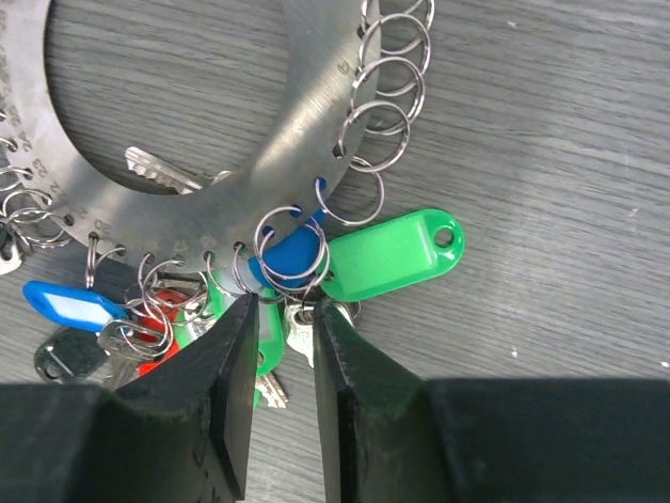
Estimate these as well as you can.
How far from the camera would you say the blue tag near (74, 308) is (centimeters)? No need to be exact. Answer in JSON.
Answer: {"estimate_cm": 17}
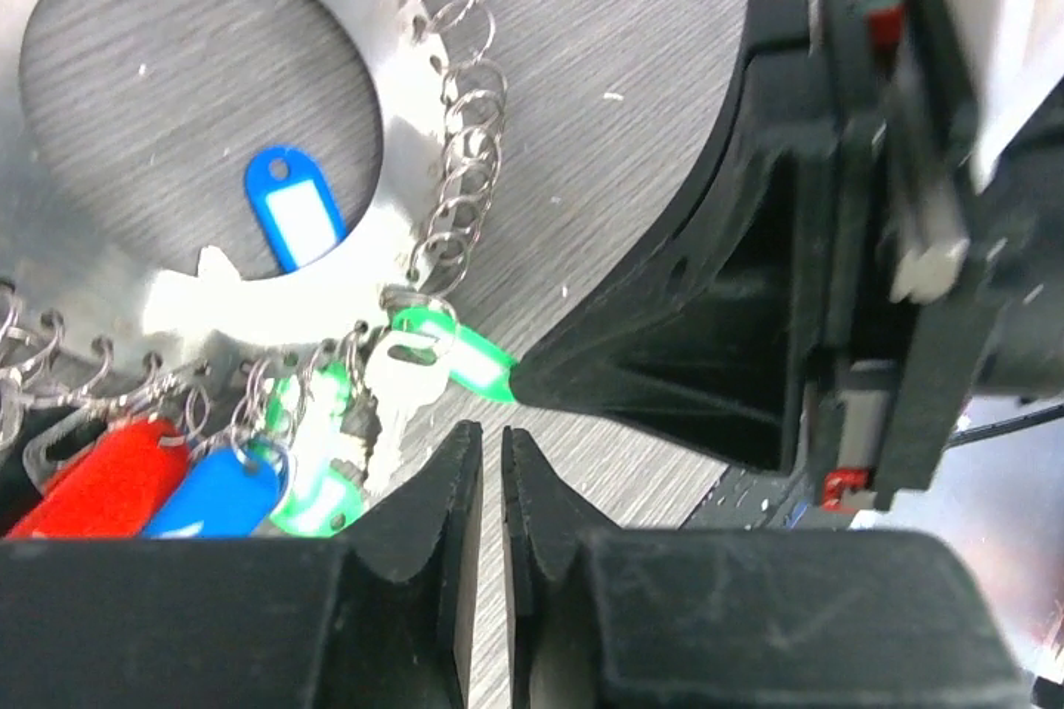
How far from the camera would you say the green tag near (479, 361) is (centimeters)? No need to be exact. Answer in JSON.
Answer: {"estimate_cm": 20}
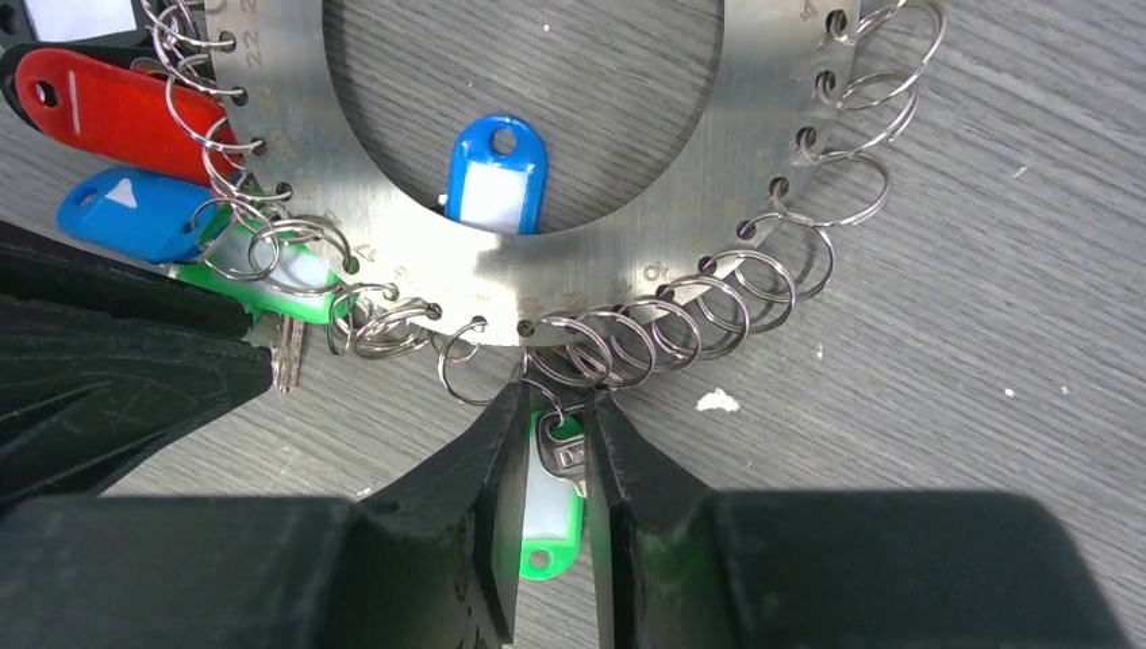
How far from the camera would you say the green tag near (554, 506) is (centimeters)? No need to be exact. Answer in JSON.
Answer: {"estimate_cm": 16}
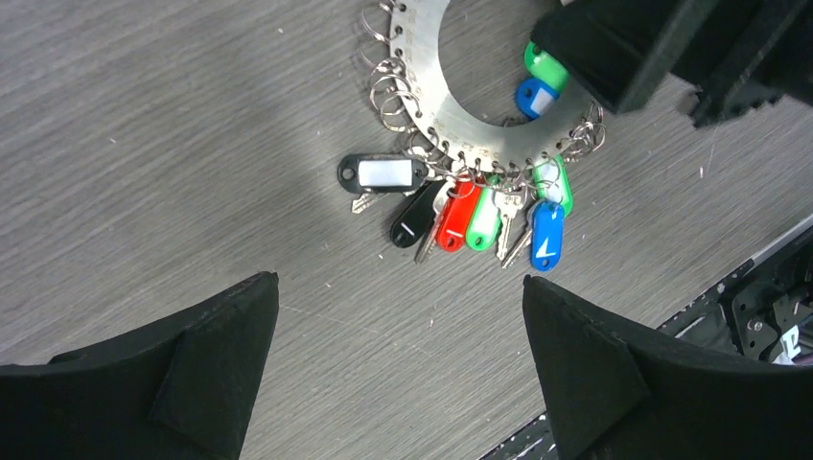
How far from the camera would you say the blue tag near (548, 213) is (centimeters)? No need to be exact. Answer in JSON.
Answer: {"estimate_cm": 26}
